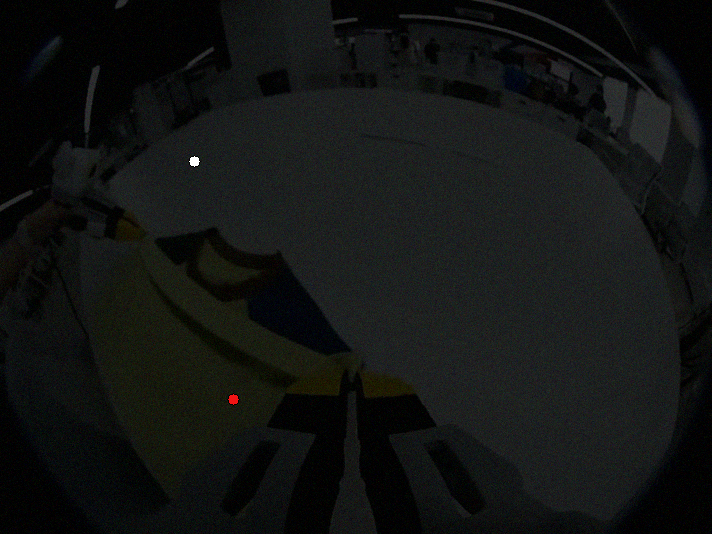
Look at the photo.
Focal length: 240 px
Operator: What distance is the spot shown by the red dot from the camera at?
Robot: About 5.0 inches
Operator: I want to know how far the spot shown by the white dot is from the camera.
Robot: About 18.8 inches
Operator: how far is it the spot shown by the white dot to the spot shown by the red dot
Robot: About 24.0 inches
